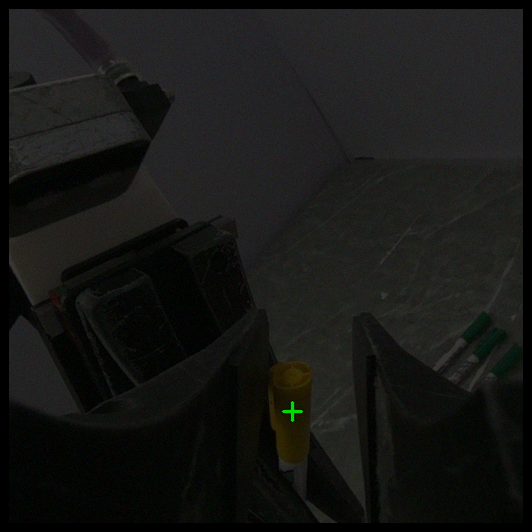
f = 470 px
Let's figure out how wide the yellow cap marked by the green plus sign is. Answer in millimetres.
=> I'd put it at 12 millimetres.
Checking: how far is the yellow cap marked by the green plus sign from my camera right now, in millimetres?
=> Somewhere near 141 millimetres.
